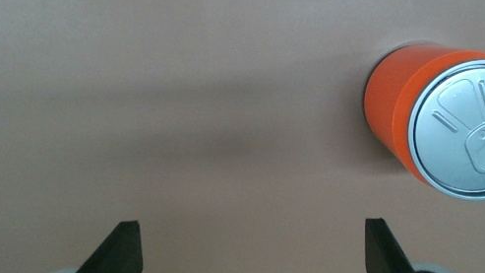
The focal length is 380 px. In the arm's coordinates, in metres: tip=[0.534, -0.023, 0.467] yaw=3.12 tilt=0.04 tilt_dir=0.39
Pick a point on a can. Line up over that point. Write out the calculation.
Can: pixel (465, 118)
Where the gripper would land: (281, 83)
Error right in the image ~ 0.214 m
Error up in the image ~ -0.016 m
Image right, in the arm's axes = (cos(yaw), sin(yaw)) = (cos(3.12), sin(3.12)) = (-1.000, 0.022)
Image up, in the arm's axes = (-sin(yaw), cos(yaw)) = (-0.022, -1.000)
Move = error right * image right + error up * image up = 0.214 * (-1.000, 0.022) + (-0.016) * (-0.022, -1.000) = (-0.214, 0.021) m
Target = tip + move = (0.534, -0.023) + (-0.214, 0.021) = (0.320, -0.002) m
Length of the move = sqrt((-0.214)**2 + 0.021**2) = 0.215 m
Already lined up (within 0.02 m)? 0.215 >= 0.02, so no
